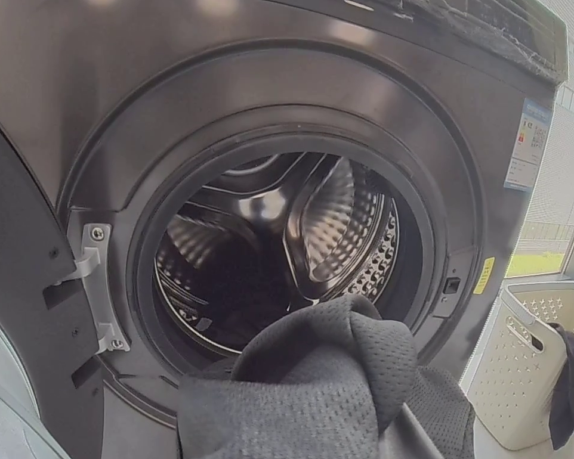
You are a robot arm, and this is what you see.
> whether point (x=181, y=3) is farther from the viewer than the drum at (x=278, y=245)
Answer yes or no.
no
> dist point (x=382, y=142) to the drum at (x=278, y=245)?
approx. 0.363 m
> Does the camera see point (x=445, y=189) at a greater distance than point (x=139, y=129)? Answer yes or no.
yes
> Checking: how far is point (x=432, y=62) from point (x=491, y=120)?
approx. 0.098 m
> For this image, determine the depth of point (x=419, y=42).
approx. 0.227 m
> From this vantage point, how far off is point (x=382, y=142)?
approx. 0.266 m
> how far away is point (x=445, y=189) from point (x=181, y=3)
approx. 0.294 m
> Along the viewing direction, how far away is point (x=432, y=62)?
approx. 0.237 m
